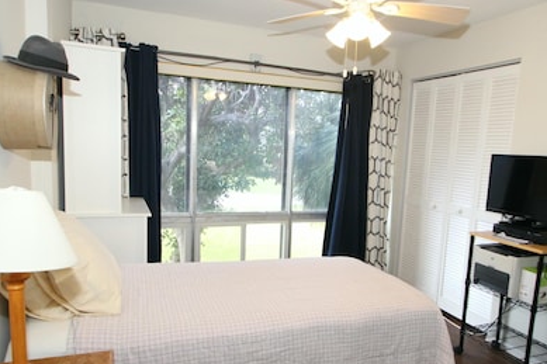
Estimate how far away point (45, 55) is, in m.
1.699
